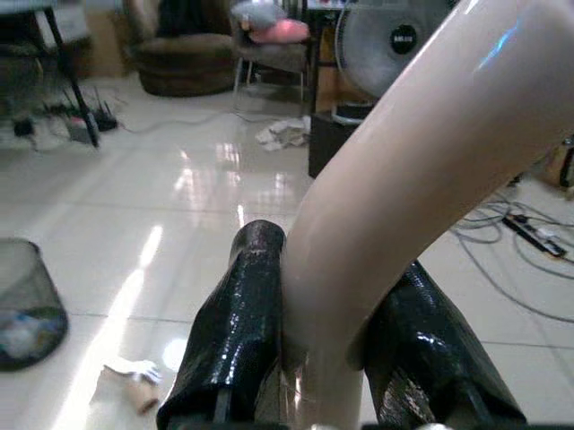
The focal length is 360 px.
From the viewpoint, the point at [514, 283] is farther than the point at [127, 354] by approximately 20 cm.
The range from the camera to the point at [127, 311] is 98 cm.
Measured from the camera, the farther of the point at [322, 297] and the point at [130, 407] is the point at [130, 407].
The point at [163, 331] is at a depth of 94 cm.
